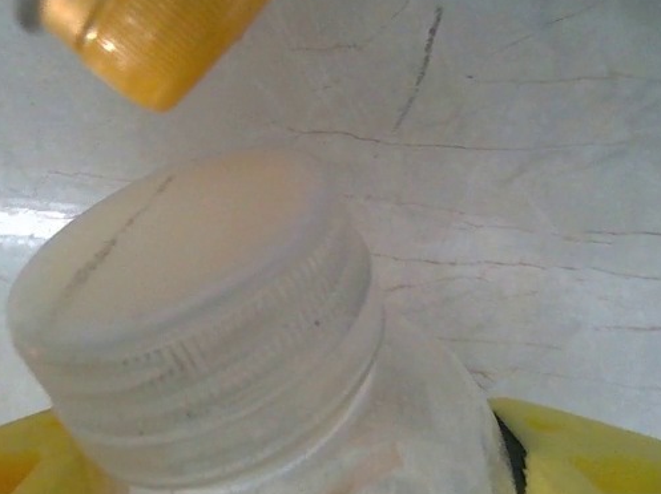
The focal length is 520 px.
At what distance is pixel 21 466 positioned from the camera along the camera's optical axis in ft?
0.23

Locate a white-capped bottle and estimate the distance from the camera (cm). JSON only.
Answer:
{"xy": [200, 318], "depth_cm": 7.3}

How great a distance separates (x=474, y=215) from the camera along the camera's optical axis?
11.3cm

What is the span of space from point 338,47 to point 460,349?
0.08 metres

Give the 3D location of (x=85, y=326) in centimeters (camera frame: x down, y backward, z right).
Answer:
(1.1, -7.4, -3.5)

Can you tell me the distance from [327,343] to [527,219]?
2.31 inches

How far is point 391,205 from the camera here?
0.11 m

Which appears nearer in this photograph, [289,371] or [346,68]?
[289,371]

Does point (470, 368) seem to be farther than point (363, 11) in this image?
Yes

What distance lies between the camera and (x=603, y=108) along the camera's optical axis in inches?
4.03

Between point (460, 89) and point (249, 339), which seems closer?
point (249, 339)

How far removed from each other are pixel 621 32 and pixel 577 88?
0.038 feet

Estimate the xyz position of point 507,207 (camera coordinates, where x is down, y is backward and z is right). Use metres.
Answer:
(-0.008, -0.113, 0.037)

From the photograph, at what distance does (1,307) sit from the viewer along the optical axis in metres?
0.12

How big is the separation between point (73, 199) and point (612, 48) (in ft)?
0.36

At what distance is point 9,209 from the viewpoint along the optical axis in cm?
10.6

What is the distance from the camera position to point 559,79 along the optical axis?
9.9cm

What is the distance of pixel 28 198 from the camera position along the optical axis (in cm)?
10.6
